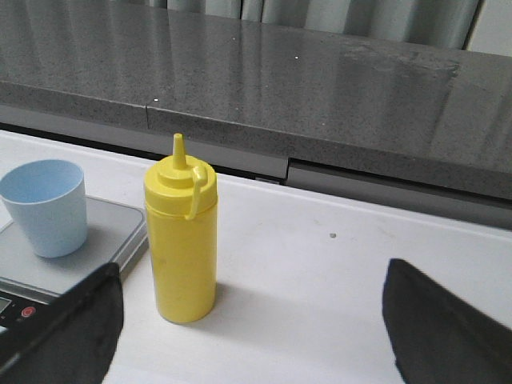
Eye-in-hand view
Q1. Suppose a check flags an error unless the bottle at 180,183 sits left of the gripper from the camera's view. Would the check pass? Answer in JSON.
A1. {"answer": "yes"}

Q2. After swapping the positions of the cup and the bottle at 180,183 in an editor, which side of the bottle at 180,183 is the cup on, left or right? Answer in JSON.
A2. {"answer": "right"}

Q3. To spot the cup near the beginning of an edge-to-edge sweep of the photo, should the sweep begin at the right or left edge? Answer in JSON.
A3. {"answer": "left"}

